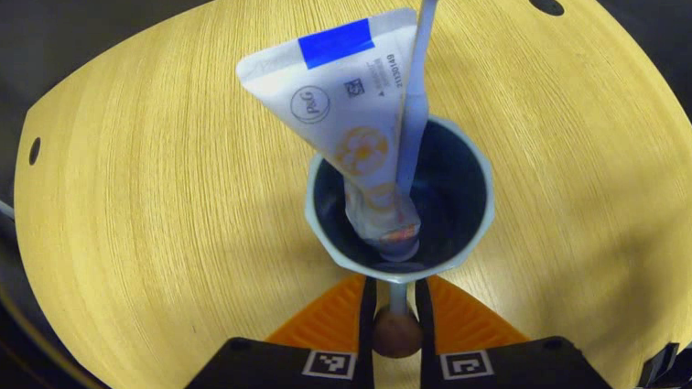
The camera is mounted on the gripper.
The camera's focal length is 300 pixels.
Please report the distance between the lens and the surface at (x=303, y=264). Report lengths in centimetres. It's roughly 24.1 centimetres from the lens.
how far away is the surface at (x=505, y=135) from the camera in this shot
Report lengths in centimetres. The camera is 23.2 centimetres from the surface at (x=505, y=135).
Which one is less deep in the scene, the surface at (x=358, y=178) or the surface at (x=303, y=150)? Going with the surface at (x=358, y=178).
